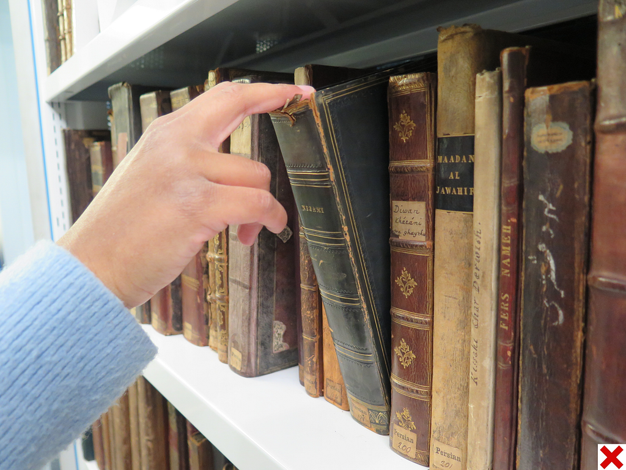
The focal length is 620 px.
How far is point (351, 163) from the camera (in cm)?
38.4
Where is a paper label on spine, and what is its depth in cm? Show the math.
Position in the image: (409, 220)
Endpoints: (401, 201), (416, 240)
Apparent span = √((416 − 401)² + (240 − 201)²) = 42 px
Actual span ≈ 2.6 cm
Depth = focal length × actual span / apparent span = 620 × 2.6 / 42 = 38.4 cm
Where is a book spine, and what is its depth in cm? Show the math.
Position in the image: (329, 264)
Endpoints: (294, 111), (379, 432)
Apparent span = √((379 − 294)² + (432 − 111)²) = 332 px
Actual span ≈ 21.7 cm
Depth = focal length × actual span / apparent span = 620 × 21.7 / 332 = 40.5 cm
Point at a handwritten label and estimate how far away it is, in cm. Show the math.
Position in the image: (551, 137)
Endpoints: (530, 139), (573, 134)
Apparent span = √((573 − 530)² + (139 − 134)²) = 43 px
Actual span ≈ 2.0 cm
Depth = focal length × actual span / apparent span = 620 × 2.0 / 43 = 28.8 cm
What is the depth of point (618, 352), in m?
0.284
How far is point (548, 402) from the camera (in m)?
0.315
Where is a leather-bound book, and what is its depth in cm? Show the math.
Position in the image: (410, 263)
Endpoints: (413, 75), (413, 461)
Apparent span = 461 − 75 = 386 px
Actual span ≈ 23.4 cm
Depth = focal length × actual span / apparent span = 620 × 23.4 / 386 = 37.6 cm
